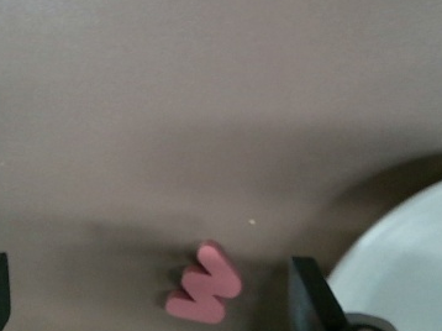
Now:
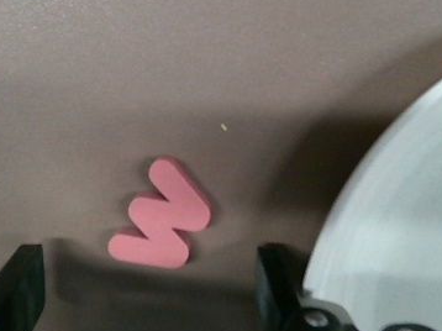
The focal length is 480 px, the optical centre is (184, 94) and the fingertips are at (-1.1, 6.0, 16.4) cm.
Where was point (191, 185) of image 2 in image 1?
[228, 264]
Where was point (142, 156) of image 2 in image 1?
[190, 239]
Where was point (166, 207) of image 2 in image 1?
[208, 279]
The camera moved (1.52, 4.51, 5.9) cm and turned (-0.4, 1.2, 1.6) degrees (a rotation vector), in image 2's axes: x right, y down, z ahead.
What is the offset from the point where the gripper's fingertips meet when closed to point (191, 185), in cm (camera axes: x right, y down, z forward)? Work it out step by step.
In image 1: (228, 264)
Lens distortion: small
With the camera's turn undone = (228, 264) rotated by (0.4, -1.2, -1.6) degrees = (222, 259)
Disparity in y = 259 - 185 = 74 px
Pixels from centre = 259 - 94 = 165 px
Depth = (focal length × move down - pixels from centre × move ahead) / disparity = (480 × 4.51 - 165 × 5.9) / 74 = (2164.8 - 973.5) / 74 = 1191.3 / 74 = 16.1 cm
Right of the camera = (x - centre x) × depth / focal length = (191 - 184) × 16.1 / 480 = 0.2 cm
Down from the camera = (y - centre y) × depth / focal length = (185 - 94) × 16.1 / 480 = 3.1 cm
From the fingertips = (right, down, depth) - fingertips = (0.2, 3.1, 16.1) - (-1.1, 6.0, 16.4) = (1.3, -2.9, -0.3) cm
Between the fingers? no
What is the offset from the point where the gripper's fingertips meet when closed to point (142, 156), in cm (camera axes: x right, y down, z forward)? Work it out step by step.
In image 1: (190, 239)
Lens distortion: small
With the camera's turn undone = (190, 239) rotated by (0.4, -1.2, -1.6) degrees = (184, 235)
Disparity in y = 235 - 156 = 79 px
Pixels from centre = 235 - 94 = 141 px
Depth = (focal length × move down - pixels from centre × move ahead) / disparity = (480 × 4.51 - 141 × 5.9) / 79 = (2164.8 - 831.9) / 79 = 1332.9 / 79 = 16.9 cm
Right of the camera = (x - centre x) × depth / focal length = (142 - 184) × 16.9 / 480 = -1.5 cm
Down from the camera = (y - centre y) × depth / focal length = (156 - 94) × 16.9 / 480 = 2.2 cm
From the fingertips = (right, down, depth) - fingertips = (-1.5, 2.2, 16.9) - (-1.1, 6.0, 16.4) = (-0.4, -3.8, 0.5) cm
Between the fingers? no
